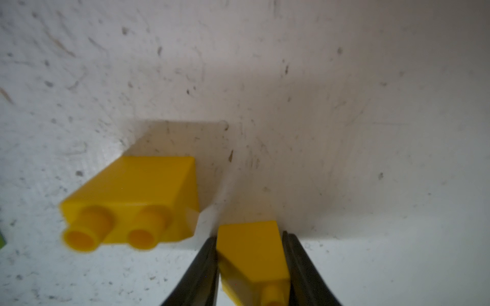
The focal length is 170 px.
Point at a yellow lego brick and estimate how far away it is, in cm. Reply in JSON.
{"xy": [256, 279], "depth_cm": 7.0}
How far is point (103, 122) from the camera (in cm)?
6.9
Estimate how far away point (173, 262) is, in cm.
10.3
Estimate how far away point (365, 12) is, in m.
0.065
